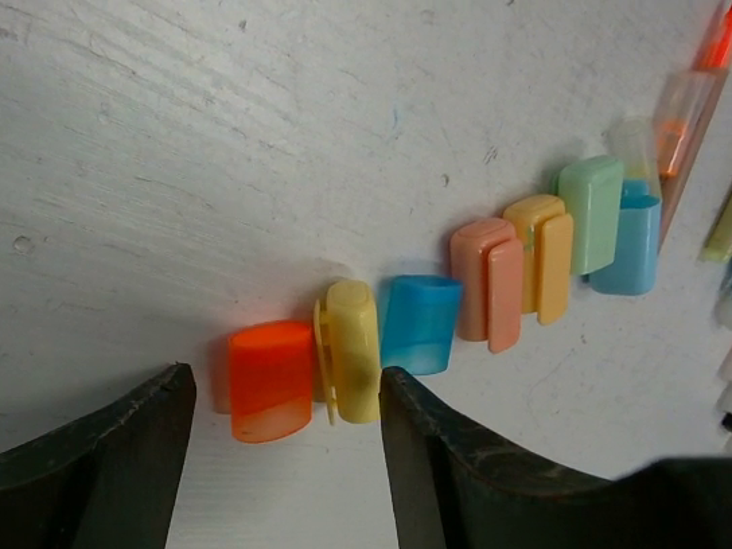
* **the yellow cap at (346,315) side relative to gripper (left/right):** right
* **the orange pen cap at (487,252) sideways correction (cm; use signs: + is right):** 6
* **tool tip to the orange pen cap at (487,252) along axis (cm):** 4
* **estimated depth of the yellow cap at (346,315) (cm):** 15
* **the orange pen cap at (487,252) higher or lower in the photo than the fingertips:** higher
